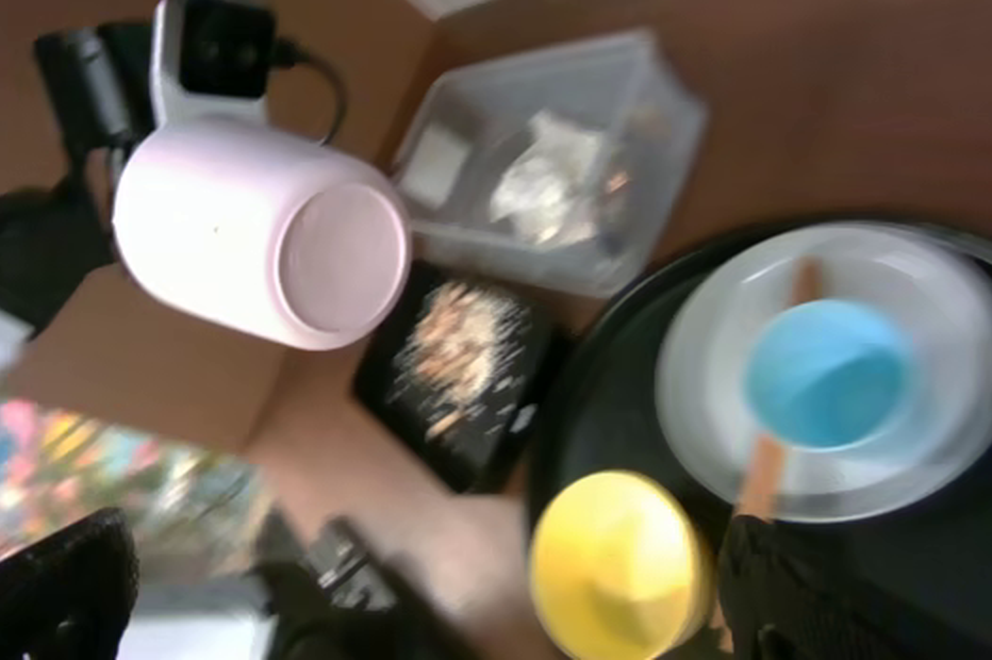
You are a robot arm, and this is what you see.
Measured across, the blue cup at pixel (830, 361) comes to 8cm.
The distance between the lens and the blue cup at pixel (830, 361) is 31cm.
